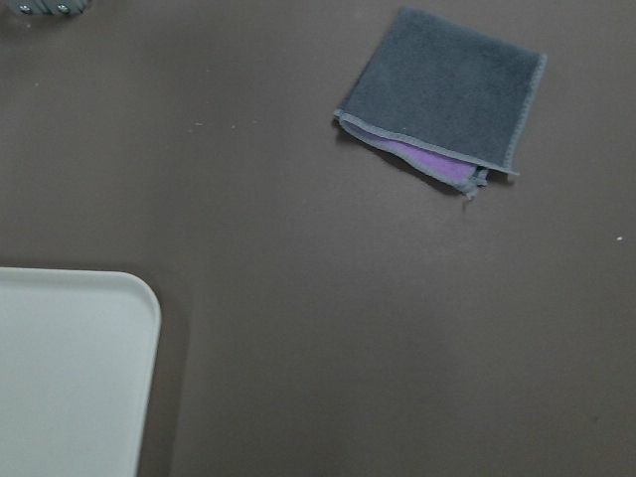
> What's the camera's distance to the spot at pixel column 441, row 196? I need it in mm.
333 millimeters
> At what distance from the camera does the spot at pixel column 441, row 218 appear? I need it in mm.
328 millimeters
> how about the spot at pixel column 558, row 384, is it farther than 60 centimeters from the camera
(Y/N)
N
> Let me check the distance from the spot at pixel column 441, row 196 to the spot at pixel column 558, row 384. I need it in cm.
14.5 centimeters
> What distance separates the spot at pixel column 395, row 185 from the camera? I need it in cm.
33.8 centimeters
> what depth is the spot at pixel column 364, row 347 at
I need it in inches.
12.0 inches
